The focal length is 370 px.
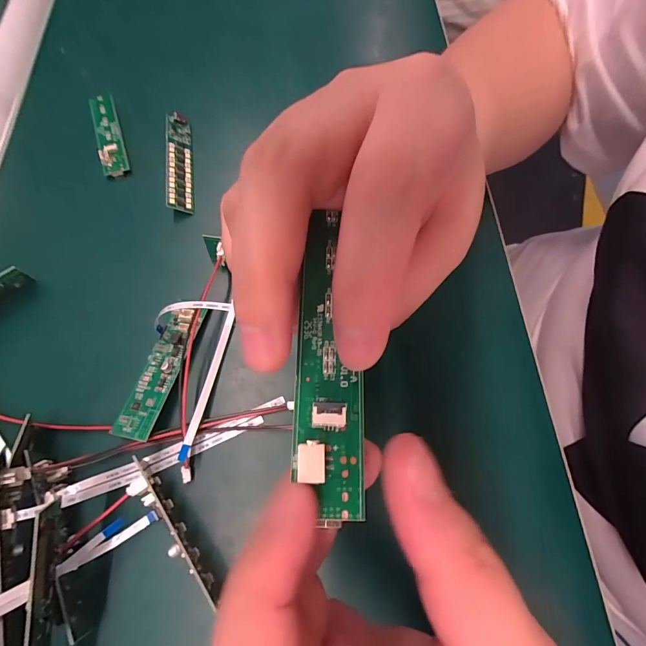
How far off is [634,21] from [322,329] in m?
0.244

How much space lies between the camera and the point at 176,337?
20.9 centimetres

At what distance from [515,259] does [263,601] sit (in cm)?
39.2

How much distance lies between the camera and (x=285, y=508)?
0.248 ft

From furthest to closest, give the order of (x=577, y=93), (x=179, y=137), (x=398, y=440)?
(x=179, y=137) > (x=577, y=93) > (x=398, y=440)

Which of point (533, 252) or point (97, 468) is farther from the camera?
point (533, 252)

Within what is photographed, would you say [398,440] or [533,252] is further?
[533,252]

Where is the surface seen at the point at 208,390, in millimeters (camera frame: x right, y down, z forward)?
(-62, 37, 200)

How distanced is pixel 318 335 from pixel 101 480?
0.152 meters

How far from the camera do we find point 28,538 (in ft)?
0.542

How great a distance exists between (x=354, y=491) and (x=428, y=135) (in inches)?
3.28

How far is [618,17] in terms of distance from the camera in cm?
19.7

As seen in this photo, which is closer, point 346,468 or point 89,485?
point 346,468

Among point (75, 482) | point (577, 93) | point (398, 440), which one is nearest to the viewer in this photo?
point (398, 440)

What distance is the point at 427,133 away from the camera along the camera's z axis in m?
0.083

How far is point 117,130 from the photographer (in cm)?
27.4

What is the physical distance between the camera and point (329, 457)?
8.9cm

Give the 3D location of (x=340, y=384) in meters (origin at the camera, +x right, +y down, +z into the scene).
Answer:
(0.004, 0.016, 0.095)

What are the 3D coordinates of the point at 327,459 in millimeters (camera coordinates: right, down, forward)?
(1, 33, 89)

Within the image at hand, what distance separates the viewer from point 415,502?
7.4 cm

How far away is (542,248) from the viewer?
36.5 cm

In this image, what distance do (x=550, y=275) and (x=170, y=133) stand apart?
0.333m

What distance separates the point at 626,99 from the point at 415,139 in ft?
0.736
